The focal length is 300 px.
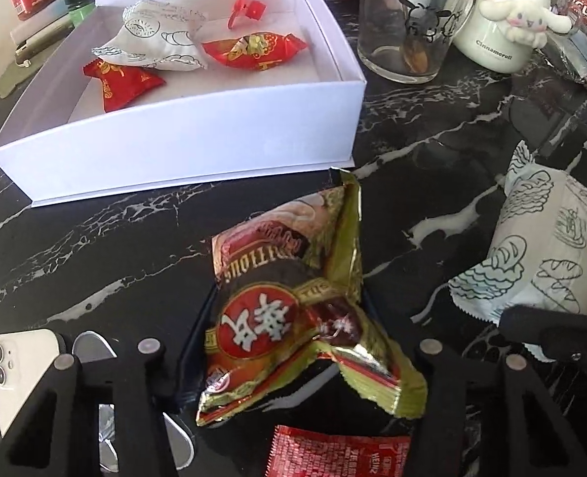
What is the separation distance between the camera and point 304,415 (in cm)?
11.6

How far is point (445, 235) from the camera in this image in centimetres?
15.1

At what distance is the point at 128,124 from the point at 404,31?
0.182 meters

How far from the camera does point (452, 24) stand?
0.151 metres

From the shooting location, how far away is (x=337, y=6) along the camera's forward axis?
276 millimetres

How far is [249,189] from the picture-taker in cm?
16.4

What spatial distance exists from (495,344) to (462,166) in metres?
0.113

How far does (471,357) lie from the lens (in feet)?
0.403

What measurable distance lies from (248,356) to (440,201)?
0.138 meters

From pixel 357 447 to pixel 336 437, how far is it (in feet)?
0.033

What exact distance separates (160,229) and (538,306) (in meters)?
0.182

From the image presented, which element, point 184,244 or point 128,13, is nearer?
point 184,244

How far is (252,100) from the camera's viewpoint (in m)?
0.119

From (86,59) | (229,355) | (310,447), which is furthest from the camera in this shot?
(86,59)

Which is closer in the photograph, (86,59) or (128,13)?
(128,13)

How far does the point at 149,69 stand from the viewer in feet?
0.678

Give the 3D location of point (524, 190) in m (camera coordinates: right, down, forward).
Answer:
(0.108, -0.019, 0.110)

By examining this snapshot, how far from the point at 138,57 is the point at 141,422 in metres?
0.225

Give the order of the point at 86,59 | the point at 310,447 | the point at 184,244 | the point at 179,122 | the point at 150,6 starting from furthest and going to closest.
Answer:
the point at 86,59 → the point at 150,6 → the point at 184,244 → the point at 179,122 → the point at 310,447

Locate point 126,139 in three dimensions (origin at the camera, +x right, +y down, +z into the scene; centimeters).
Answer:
(-8.2, -4.7, 12.6)

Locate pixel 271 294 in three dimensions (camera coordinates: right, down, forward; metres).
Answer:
(-0.005, 0.014, 0.074)

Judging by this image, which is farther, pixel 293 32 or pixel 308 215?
pixel 293 32

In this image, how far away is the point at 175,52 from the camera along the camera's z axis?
0.592 feet
